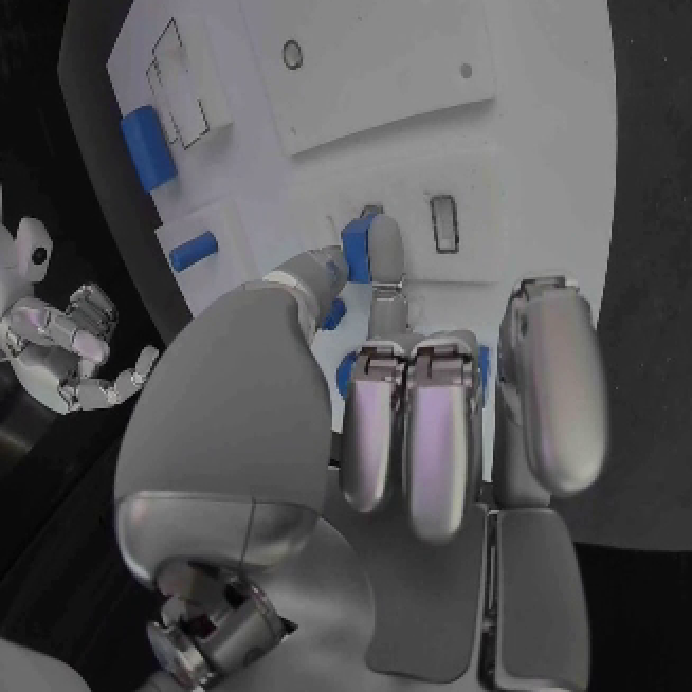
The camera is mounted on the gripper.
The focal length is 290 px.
<question>Let me know the depth of the surface at 259,202.
[A] 188 millimeters [B] 109 millimeters</question>
<answer>A</answer>
<question>Give me the depth of the surface at 178,231.
[A] 244 millimeters [B] 130 millimeters [C] 455 millimeters</question>
<answer>A</answer>
<question>If I'm looking through this camera, how far away is the surface at 166,85?
[A] 152 millimeters [B] 72 millimeters</question>
<answer>A</answer>
